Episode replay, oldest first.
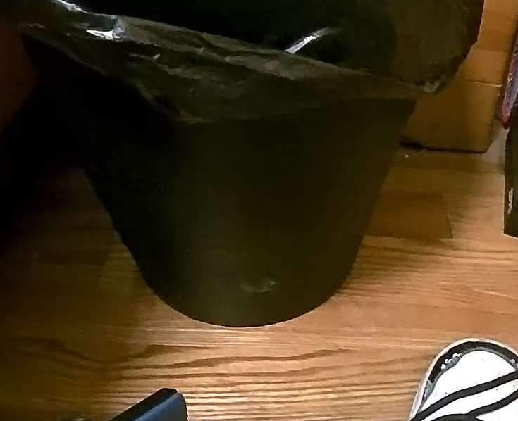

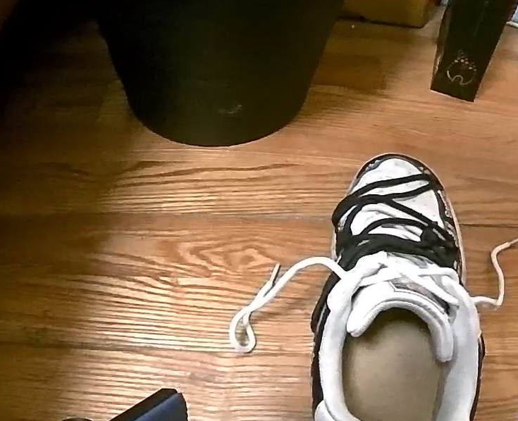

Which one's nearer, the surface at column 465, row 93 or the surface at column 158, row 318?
the surface at column 158, row 318
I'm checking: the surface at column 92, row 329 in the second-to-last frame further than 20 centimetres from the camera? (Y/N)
Y
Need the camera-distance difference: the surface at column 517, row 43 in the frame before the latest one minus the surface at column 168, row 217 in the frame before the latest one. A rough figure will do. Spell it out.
fourteen centimetres
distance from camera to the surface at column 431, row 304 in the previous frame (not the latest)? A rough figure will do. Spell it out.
thirty-nine centimetres
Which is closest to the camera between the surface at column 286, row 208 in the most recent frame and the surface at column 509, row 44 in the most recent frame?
the surface at column 286, row 208 in the most recent frame
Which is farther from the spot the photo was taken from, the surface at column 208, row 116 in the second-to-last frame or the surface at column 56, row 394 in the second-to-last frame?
the surface at column 56, row 394 in the second-to-last frame
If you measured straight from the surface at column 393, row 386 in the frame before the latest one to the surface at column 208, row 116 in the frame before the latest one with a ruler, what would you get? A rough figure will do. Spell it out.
twenty-three centimetres
